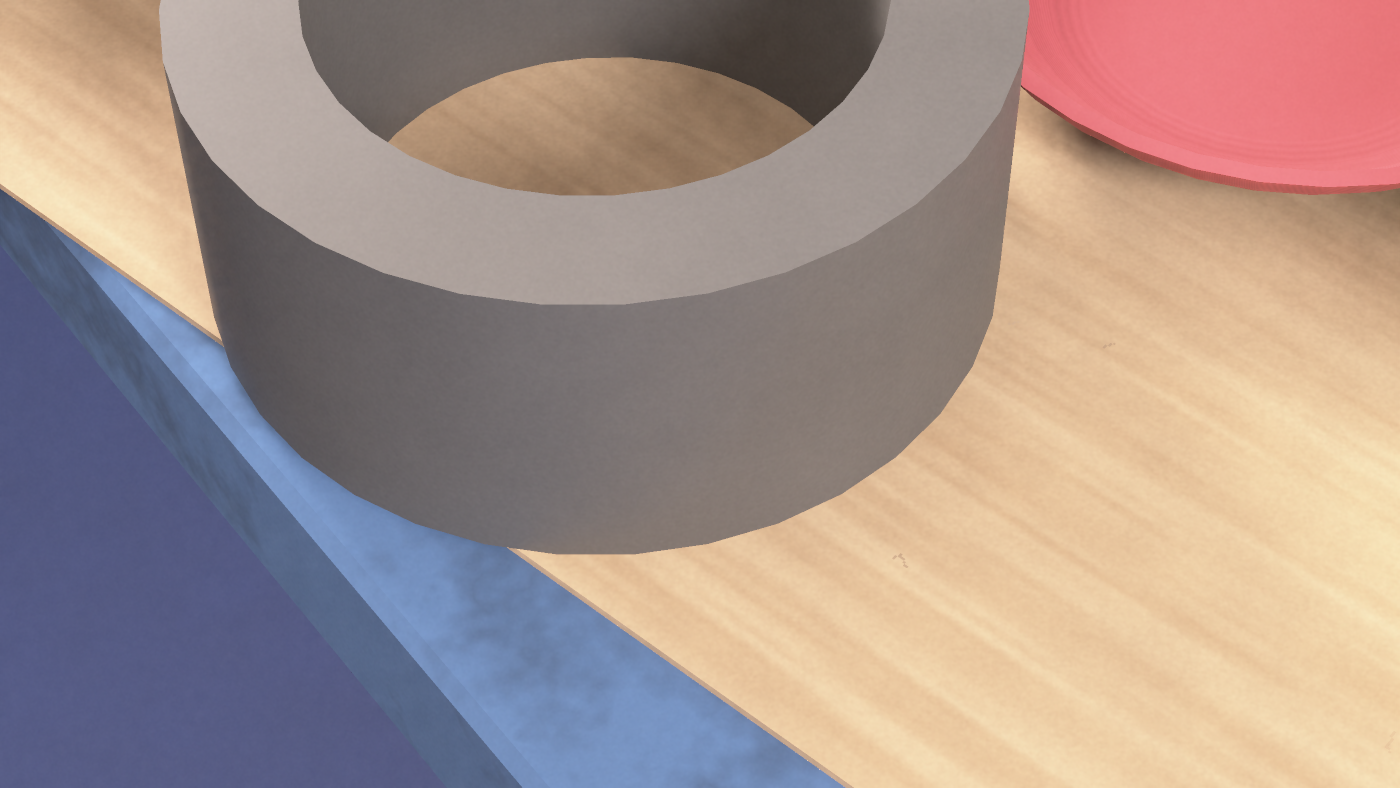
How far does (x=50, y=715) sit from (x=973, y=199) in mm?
1111

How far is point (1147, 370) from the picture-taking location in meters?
0.384

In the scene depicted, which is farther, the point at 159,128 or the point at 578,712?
the point at 159,128

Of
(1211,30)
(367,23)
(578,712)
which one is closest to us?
(578,712)

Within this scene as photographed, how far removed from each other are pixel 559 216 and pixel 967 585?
72 mm

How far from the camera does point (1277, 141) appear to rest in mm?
406

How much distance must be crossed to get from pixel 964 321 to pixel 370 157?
0.270 feet

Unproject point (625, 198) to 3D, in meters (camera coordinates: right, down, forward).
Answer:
(-0.009, -0.023, 0.338)

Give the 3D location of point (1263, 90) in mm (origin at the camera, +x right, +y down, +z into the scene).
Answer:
(82, -44, 413)

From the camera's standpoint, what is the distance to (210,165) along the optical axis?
0.344m

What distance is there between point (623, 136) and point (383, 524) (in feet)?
0.252

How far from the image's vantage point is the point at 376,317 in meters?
0.338

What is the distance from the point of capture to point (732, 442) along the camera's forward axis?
1.151 ft

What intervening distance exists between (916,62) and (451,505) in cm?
8.1

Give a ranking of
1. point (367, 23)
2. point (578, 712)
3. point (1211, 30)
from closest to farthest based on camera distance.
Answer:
point (578, 712), point (367, 23), point (1211, 30)

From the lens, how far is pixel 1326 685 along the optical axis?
0.350 meters

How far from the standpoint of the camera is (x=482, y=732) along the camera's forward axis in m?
0.349

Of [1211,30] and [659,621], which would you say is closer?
[659,621]

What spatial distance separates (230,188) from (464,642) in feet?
0.210

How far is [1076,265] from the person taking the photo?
15.60 inches

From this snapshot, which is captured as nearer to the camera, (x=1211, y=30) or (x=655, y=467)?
(x=655, y=467)

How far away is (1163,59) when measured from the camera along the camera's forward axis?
1.370 feet

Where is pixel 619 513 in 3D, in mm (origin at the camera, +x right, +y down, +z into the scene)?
(-10, 15, 357)
